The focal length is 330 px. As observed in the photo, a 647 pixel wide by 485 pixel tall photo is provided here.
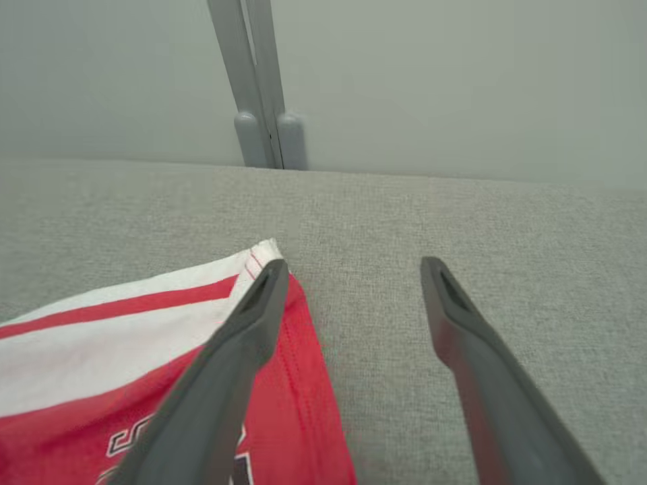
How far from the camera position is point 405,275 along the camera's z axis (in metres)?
0.197

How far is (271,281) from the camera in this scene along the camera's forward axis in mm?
96

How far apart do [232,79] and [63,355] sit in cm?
43.7

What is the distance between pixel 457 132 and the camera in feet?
1.635

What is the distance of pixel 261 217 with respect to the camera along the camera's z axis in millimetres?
231

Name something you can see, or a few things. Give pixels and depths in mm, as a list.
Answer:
- grey metal post (257, 88): 491 mm
- garment (79, 350): 151 mm

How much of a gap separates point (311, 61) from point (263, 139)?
0.156 metres

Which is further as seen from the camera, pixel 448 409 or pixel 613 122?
pixel 613 122

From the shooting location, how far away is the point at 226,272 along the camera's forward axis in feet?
0.610

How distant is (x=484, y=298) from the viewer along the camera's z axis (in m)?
0.187

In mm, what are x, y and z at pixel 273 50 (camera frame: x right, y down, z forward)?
(-65, -255, 443)

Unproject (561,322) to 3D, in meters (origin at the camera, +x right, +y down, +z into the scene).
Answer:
(0.132, 0.045, 0.176)

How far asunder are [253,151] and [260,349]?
53.2 cm

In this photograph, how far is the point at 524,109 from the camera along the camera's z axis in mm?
454

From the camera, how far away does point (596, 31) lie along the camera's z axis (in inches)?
14.33

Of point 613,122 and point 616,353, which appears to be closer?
point 616,353

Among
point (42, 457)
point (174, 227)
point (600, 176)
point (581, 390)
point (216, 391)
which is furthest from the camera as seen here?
point (600, 176)

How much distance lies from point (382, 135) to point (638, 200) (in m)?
0.346
